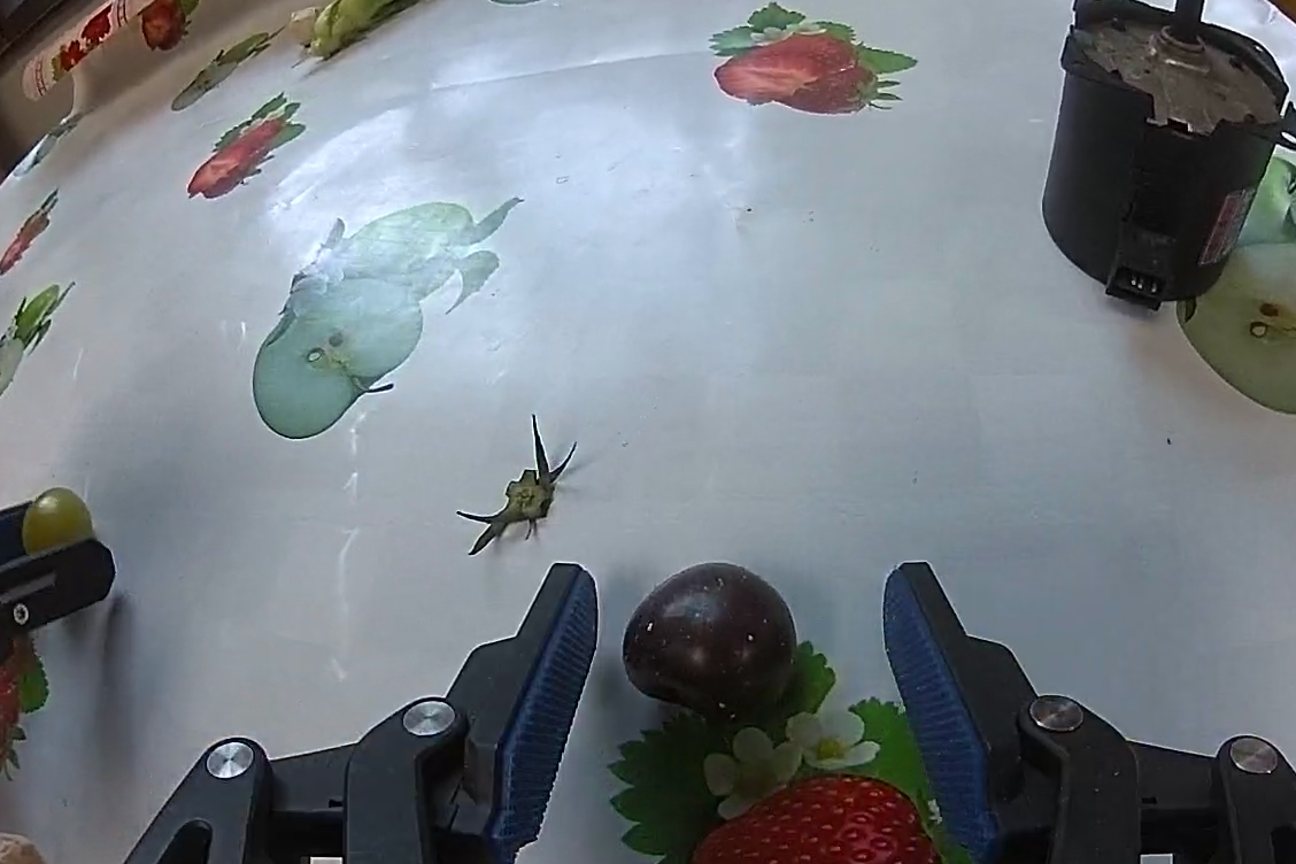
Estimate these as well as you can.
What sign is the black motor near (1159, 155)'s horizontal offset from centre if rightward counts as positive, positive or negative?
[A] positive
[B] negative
A

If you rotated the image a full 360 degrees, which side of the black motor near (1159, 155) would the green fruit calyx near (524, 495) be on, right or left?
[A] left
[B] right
A

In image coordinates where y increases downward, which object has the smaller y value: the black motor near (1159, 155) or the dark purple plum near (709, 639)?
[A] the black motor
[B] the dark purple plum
A

